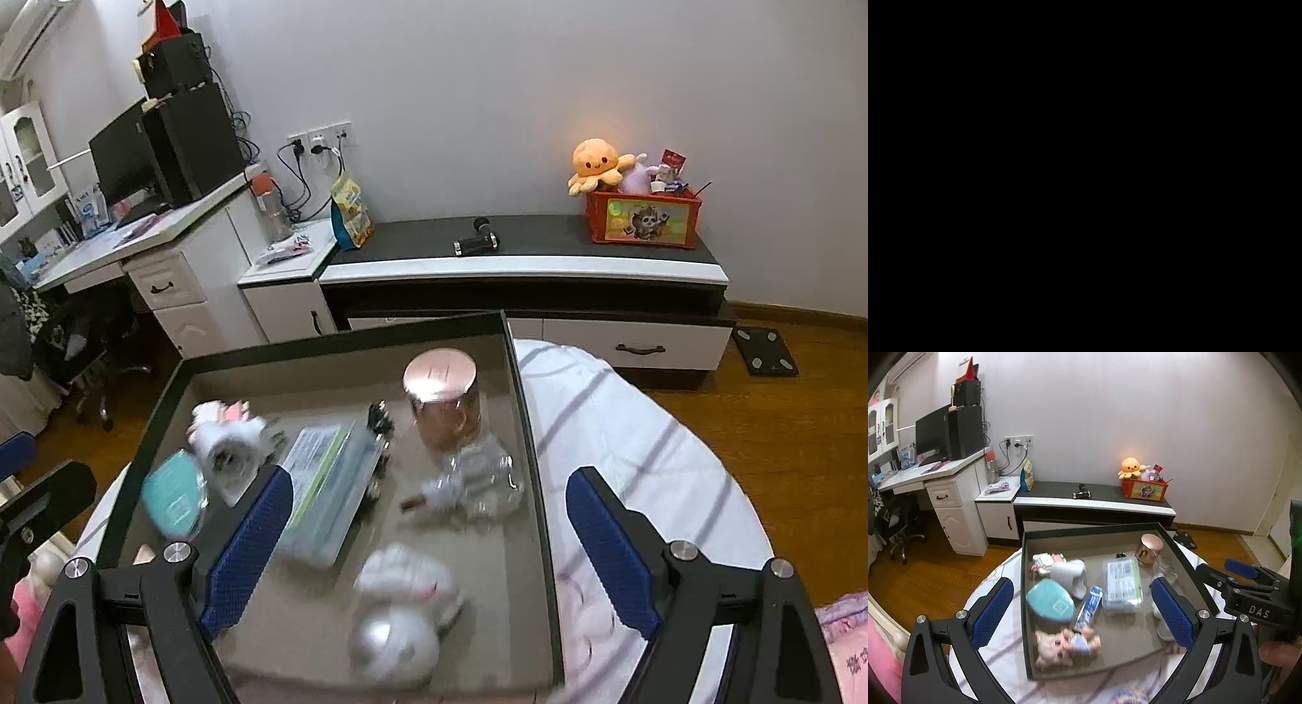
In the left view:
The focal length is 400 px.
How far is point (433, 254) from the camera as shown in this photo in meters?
1.108

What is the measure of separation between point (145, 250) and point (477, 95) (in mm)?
1103

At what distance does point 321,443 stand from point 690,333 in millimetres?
1092

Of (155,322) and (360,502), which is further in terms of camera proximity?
(155,322)

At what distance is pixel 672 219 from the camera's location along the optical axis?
924 millimetres

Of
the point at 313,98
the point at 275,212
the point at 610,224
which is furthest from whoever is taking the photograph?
the point at 275,212

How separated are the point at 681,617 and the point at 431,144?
1301 millimetres

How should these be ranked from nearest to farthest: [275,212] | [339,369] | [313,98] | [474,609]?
[474,609], [339,369], [313,98], [275,212]

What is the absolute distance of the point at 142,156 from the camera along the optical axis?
1084mm

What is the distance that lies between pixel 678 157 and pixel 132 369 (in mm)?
2427

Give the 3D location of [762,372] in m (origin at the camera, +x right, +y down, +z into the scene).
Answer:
(1.160, 0.057, 1.038)

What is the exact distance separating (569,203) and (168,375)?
187.2 cm

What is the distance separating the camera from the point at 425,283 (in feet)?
3.542

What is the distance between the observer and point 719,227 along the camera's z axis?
107.4 cm

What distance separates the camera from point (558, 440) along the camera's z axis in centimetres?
25.1

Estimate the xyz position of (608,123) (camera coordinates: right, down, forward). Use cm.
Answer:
(52.9, -69.6, 97.0)

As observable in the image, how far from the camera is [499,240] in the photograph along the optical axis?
3.651ft

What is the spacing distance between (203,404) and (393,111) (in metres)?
1.113

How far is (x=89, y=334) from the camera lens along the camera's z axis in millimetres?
1276

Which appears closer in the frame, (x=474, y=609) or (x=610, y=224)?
(x=474, y=609)

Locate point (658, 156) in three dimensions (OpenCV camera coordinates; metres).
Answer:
(0.705, -0.625, 0.990)

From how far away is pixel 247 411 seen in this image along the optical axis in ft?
0.959
